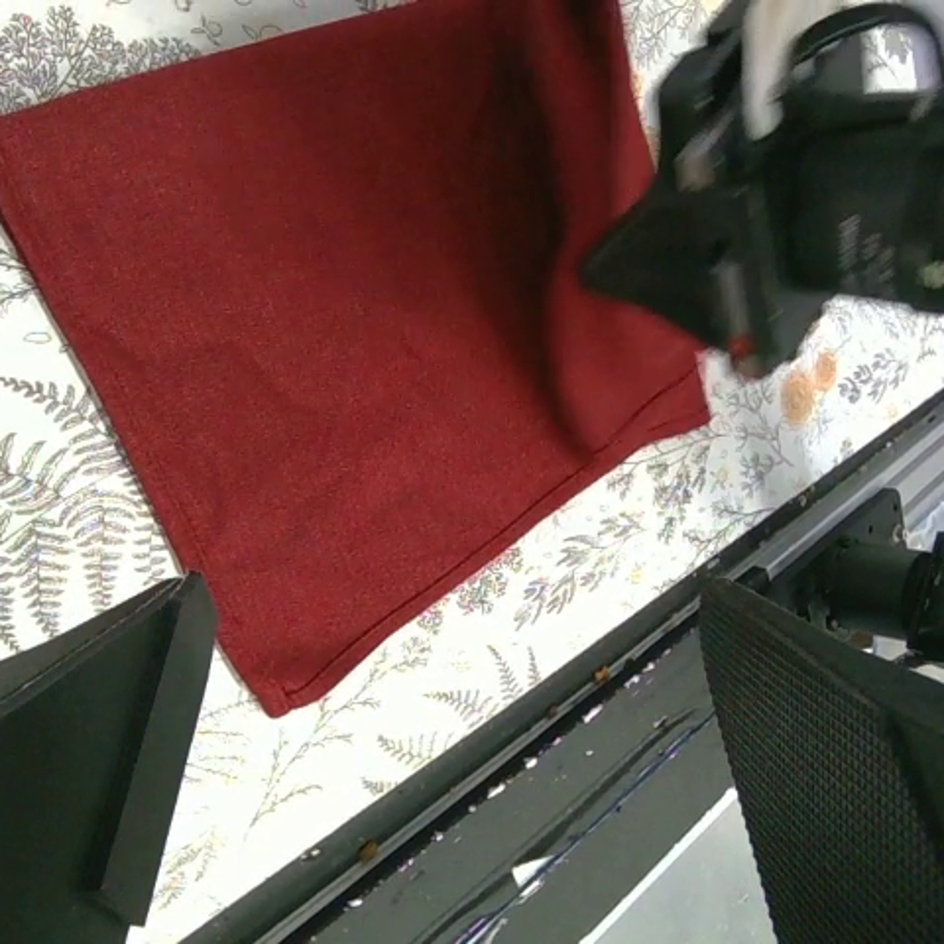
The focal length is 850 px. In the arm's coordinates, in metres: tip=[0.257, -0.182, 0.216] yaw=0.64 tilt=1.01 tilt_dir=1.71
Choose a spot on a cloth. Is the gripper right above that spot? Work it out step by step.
Cloth: at (392, 388)
Where the gripper would land: (118, 515)
Offset right in the image: about 0.117 m
Offset up in the image: about 0.052 m
Image right, in the arm's axes = (cos(yaw), sin(yaw)) = (cos(0.64), sin(0.64)) = (0.802, 0.597)
Image up, in the arm's axes = (-sin(yaw), cos(yaw)) = (-0.597, 0.802)
Move = offset right * image right + offset up * image up = 0.117 * (0.802, 0.597) + 0.052 * (-0.597, 0.802) = (0.063, 0.112) m
Target = tip + move = (0.257, -0.182) + (0.063, 0.112) = (0.320, -0.070) m
Distance to move = sqrt(0.063^2 + 0.112^2) = 0.129 m
Lined up (within 0.02 m)? 0.129 >= 0.02, so no
